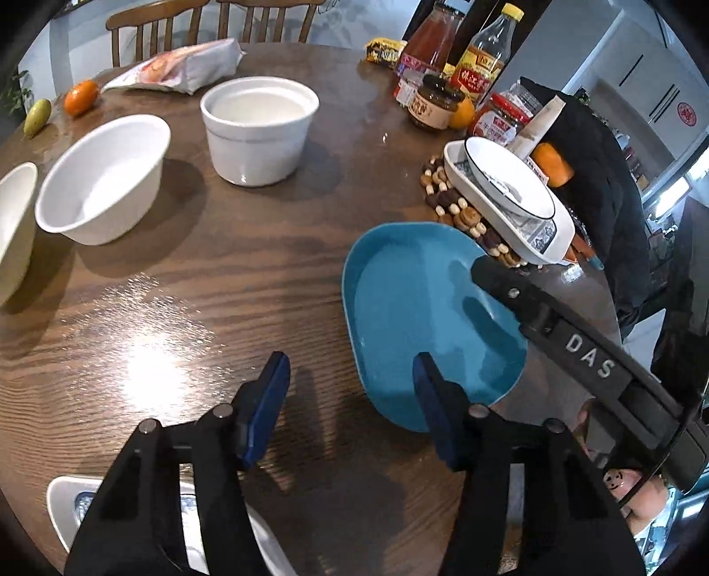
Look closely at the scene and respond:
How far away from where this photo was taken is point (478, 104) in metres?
0.331

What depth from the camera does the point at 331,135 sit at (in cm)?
24.7

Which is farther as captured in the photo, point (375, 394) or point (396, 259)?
point (396, 259)

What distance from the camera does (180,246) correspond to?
15.0 cm

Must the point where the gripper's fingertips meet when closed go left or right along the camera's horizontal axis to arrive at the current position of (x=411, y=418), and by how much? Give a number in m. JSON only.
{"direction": "right", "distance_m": 0.030}

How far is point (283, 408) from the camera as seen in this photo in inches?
5.13

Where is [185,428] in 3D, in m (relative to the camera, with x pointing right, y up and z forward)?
(-0.058, -0.048, 0.070)

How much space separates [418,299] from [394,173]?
136 mm

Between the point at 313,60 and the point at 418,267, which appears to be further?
the point at 313,60

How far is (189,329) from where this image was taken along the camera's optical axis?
132mm

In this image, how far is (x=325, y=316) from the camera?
0.161 meters

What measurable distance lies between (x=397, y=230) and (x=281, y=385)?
120mm

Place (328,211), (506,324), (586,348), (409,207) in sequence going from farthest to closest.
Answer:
(409,207) → (328,211) → (506,324) → (586,348)

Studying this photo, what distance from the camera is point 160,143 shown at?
121mm

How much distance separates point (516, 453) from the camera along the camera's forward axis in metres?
0.063

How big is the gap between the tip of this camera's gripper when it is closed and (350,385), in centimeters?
2.6

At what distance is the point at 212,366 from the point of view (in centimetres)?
12.8

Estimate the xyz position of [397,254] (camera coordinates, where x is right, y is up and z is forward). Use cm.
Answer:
(2.8, 2.3, 18.5)

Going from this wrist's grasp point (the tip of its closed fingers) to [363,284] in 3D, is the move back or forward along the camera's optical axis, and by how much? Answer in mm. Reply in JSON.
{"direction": "forward", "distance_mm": 40}

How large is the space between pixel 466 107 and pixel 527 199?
0.589 ft

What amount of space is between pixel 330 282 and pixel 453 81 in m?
0.395

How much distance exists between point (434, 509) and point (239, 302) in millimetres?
177

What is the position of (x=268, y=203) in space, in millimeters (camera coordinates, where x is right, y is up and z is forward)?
(-64, 62, 185)

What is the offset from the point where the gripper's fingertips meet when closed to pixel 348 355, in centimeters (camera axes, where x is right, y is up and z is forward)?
(-0.4, -0.4, 2.4)

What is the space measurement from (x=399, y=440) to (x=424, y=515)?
57 mm

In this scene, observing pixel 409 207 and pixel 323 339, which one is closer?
pixel 323 339

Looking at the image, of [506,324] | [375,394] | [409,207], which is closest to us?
[375,394]
